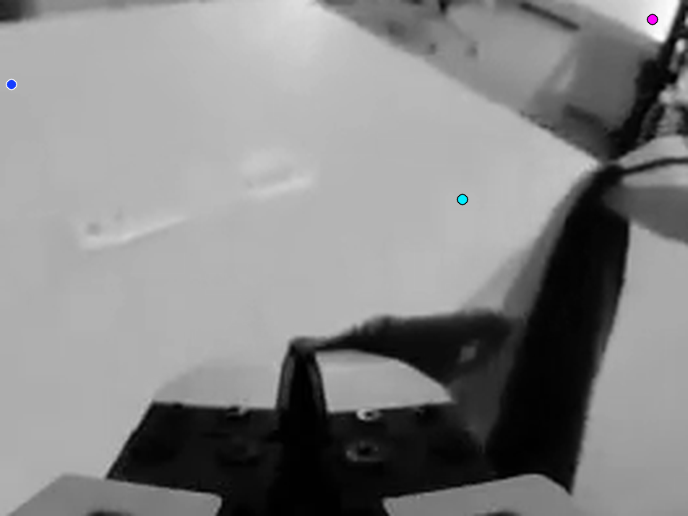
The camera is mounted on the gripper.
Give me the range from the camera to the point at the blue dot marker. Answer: 65 centimetres
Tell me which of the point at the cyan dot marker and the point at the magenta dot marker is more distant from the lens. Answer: the point at the magenta dot marker
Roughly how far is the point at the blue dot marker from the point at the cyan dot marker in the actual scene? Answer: 64 centimetres
